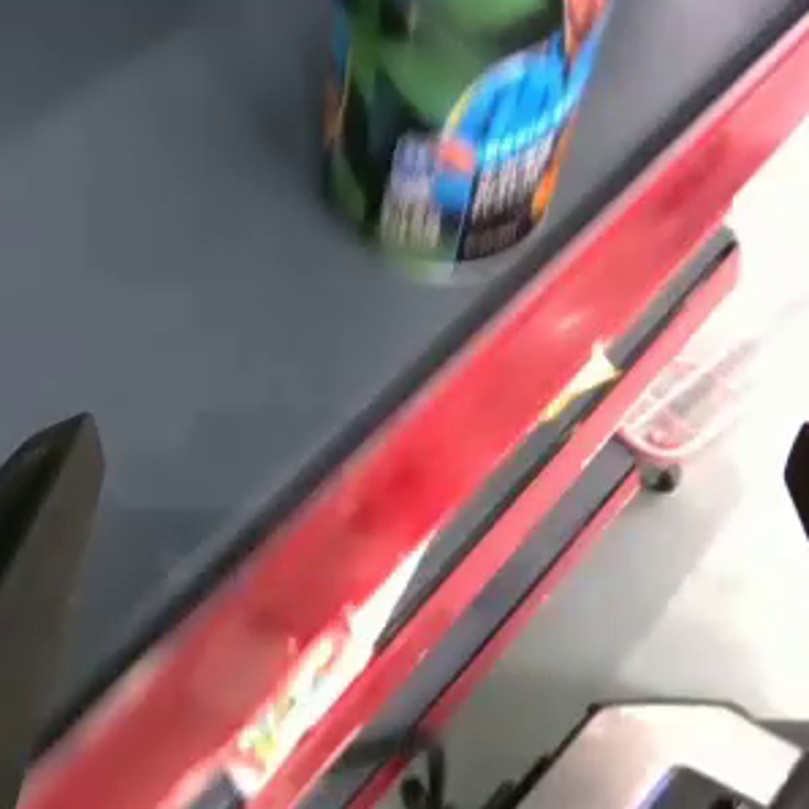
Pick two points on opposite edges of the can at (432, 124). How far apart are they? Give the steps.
Real size ~ 6.2 cm
Edge pixels: (327, 124), (571, 124)
Size in the image = 571 - 327 = 244 px
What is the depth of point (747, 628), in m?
1.196
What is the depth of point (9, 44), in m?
0.278
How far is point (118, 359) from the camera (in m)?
0.233
